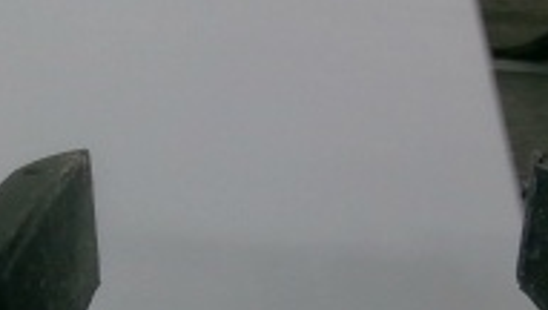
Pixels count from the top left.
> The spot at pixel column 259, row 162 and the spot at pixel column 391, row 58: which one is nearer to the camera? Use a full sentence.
Out of the spot at pixel column 259, row 162 and the spot at pixel column 391, row 58, closest to the camera is the spot at pixel column 259, row 162.
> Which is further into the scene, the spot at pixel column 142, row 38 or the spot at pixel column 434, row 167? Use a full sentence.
Of the two, the spot at pixel column 142, row 38 and the spot at pixel column 434, row 167, the farther is the spot at pixel column 142, row 38.
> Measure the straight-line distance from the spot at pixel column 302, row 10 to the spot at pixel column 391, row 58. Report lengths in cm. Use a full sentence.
The straight-line distance between the spot at pixel column 302, row 10 and the spot at pixel column 391, row 58 is 4.6cm.
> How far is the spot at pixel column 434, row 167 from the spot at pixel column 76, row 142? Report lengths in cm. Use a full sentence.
Measured in 3D, the distance from the spot at pixel column 434, row 167 to the spot at pixel column 76, row 142 is 10.7cm.
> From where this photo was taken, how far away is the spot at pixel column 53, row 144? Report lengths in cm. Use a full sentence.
In this image, the depth of the spot at pixel column 53, row 144 is roughly 19.0cm.
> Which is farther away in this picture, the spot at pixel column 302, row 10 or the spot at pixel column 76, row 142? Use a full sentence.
Of the spot at pixel column 302, row 10 and the spot at pixel column 76, row 142, the one sitting further away is the spot at pixel column 302, row 10.
